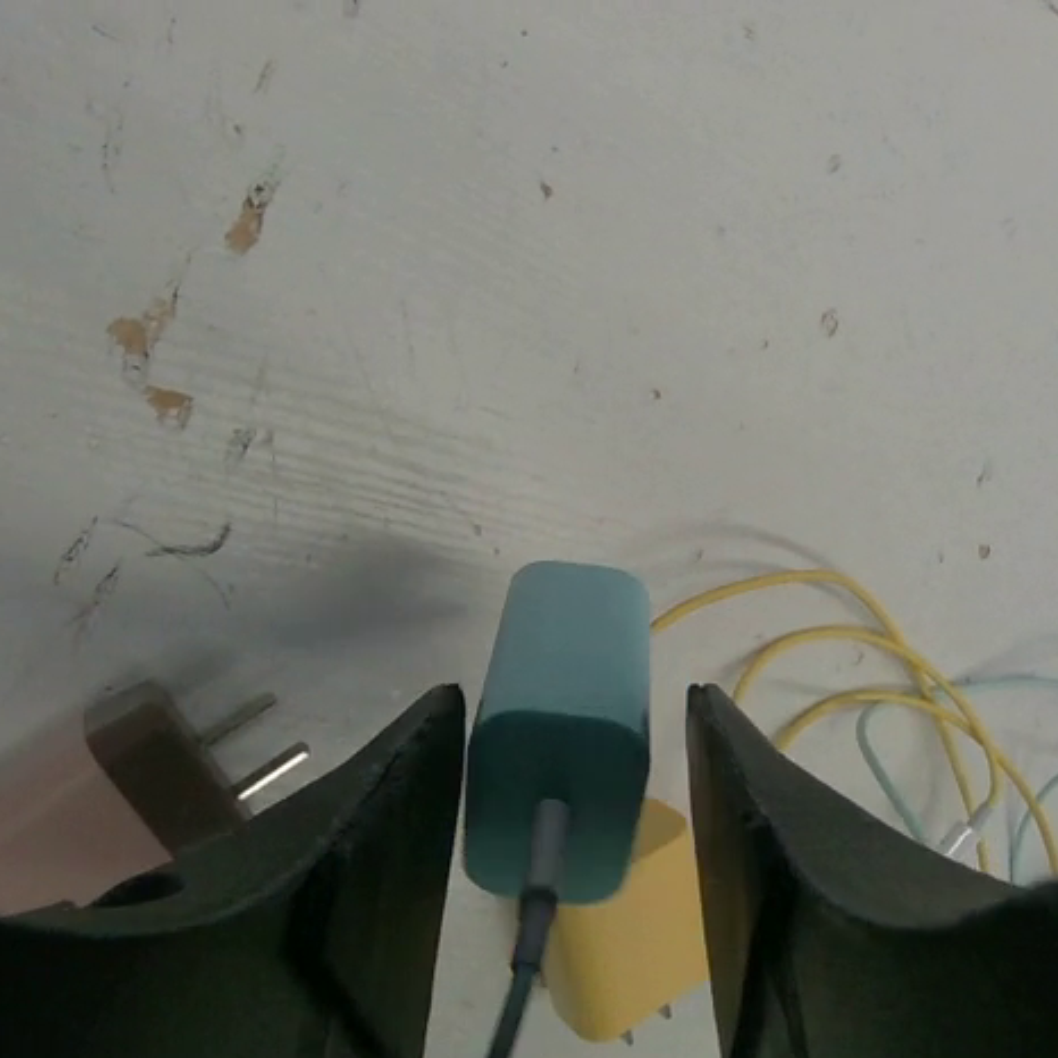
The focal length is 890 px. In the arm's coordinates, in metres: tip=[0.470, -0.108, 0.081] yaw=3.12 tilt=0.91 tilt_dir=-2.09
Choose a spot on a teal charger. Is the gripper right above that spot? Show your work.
Teal charger: at (559, 732)
Spot straight below the gripper: (578, 698)
Offset right in the picture ≈ -0.013 m
Offset up in the picture ≈ 0.001 m
Picture right, in the arm's axes = (cos(yaw), sin(yaw)) = (cos(3.12), sin(3.12)) = (-1.000, 0.022)
Picture up, in the arm's axes = (-sin(yaw), cos(yaw)) = (-0.022, -1.000)
Move = offset right · picture right + offset up · picture up = -0.013 · (-1.000, 0.022) + 0.001 · (-0.022, -1.000) = (0.013, -0.001) m
Goal = tip + move = (0.470, -0.108) + (0.013, -0.001) = (0.483, -0.109) m
Length of the move = √(0.013² + (-0.001)²) = 0.013 m
Lined up (within 0.02 m)? 0.013 < 0.02, so yes
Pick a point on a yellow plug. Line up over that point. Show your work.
Yellow plug: at (625, 954)
Spot straight below the gripper: (578, 698)
Offset right in the picture ≈ 0.036 m
Offset up in the picture ≈ -0.075 m
Picture right, in the arm's axes = (cos(yaw), sin(yaw)) = (cos(3.12), sin(3.12)) = (-1.000, 0.022)
Picture up, in the arm's axes = (-sin(yaw), cos(yaw)) = (-0.022, -1.000)
Move = offset right · picture right + offset up · picture up = 0.036 · (-1.000, 0.022) + (-0.075) · (-0.022, -1.000) = (-0.034, 0.076) m
Goal = tip + move = (0.470, -0.108) + (-0.034, 0.076) = (0.436, -0.032) m
Length of the move = √((-0.034)² + 0.076²) = 0.083 m
Lined up before moving (within 0.02 m)? 0.083 ≥ 0.02, so no
